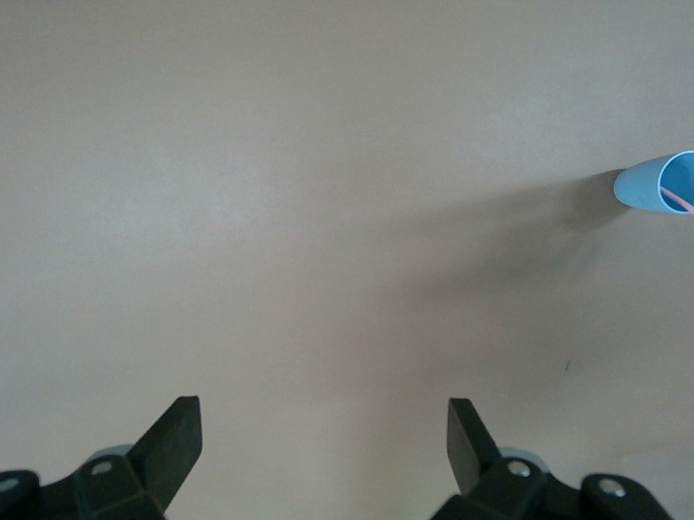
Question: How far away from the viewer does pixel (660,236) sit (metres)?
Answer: 0.632

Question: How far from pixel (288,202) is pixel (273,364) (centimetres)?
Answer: 24.5

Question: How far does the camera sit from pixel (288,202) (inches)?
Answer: 23.7

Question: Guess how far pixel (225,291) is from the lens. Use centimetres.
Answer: 61.6

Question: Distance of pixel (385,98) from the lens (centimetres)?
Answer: 58.6

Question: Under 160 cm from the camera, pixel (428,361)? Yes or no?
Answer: yes

